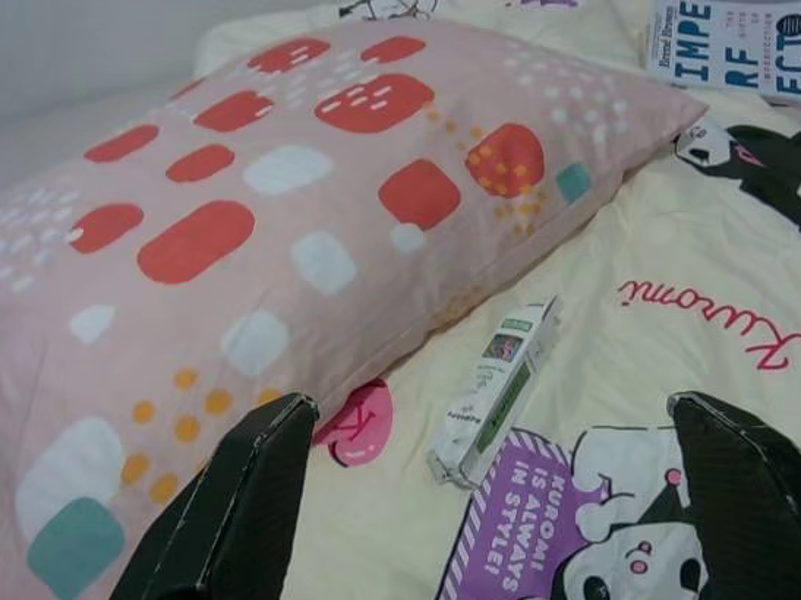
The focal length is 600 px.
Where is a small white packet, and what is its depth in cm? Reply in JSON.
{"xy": [481, 416], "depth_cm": 39.6}
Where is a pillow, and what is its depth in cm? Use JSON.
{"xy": [276, 233], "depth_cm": 39.4}
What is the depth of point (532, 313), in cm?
44.9
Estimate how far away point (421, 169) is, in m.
0.446
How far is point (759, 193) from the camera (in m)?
0.541
